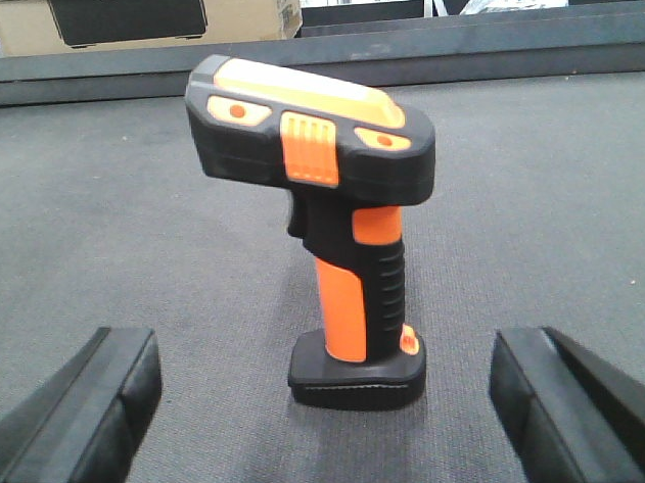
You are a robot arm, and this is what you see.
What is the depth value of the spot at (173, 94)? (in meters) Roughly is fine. 0.78 meters
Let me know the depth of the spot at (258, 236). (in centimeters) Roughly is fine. 43 centimeters
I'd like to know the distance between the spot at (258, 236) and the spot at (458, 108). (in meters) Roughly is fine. 0.34 meters
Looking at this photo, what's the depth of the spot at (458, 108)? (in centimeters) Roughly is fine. 63 centimeters
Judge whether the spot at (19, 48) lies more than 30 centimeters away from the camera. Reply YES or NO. YES
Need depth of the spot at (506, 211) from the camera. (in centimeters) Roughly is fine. 43 centimeters
